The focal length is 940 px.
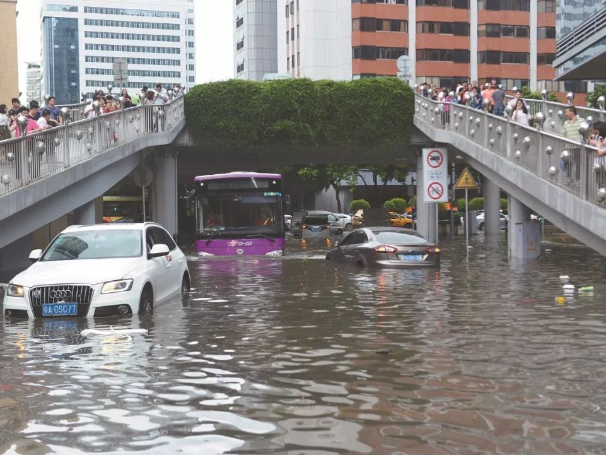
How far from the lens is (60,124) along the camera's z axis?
80.0 ft

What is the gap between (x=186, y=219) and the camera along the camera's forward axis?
2343 inches

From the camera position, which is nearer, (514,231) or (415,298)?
(415,298)

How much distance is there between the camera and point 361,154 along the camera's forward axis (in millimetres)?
43912

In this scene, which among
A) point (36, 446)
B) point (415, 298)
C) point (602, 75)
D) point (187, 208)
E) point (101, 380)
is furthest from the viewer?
point (602, 75)

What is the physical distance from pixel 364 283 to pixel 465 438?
45.6ft

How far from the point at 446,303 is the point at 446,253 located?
18472mm

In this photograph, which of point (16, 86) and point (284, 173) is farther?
point (284, 173)

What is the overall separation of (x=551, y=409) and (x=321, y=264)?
2038cm

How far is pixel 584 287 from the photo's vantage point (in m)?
18.0

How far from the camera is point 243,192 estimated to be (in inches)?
1139

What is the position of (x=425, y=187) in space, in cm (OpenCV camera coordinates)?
(403, -133, 3107)

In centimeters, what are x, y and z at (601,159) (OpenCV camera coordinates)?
(519, -119, 1647)

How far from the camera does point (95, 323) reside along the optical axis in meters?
13.0

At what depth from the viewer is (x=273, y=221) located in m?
29.5

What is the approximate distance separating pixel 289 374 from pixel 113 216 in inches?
2236

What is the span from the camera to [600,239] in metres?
17.5

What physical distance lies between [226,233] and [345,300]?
1307 centimetres

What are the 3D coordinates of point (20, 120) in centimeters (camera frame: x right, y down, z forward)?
(-606, -229, 2015)

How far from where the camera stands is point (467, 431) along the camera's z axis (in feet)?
21.1

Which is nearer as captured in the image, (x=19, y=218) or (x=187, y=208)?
(x=19, y=218)

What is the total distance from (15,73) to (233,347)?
35893 millimetres

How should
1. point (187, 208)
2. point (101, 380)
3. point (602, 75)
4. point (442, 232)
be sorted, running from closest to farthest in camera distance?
point (101, 380) < point (187, 208) < point (602, 75) < point (442, 232)
